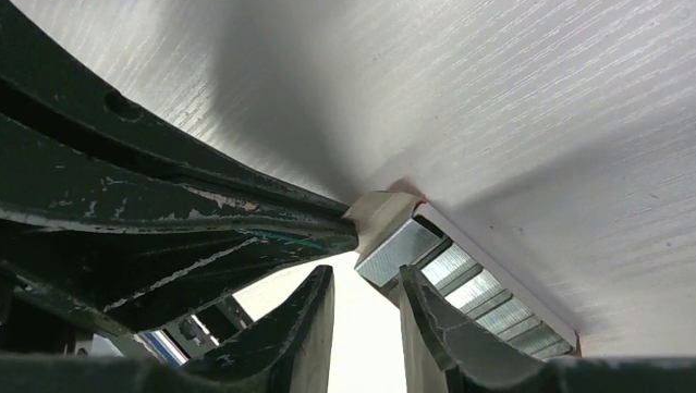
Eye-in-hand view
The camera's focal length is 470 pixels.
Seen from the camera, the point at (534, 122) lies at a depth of 12 centimetres.
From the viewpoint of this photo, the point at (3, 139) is 9 centimetres away.
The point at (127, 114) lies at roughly 12 centimetres from the camera.
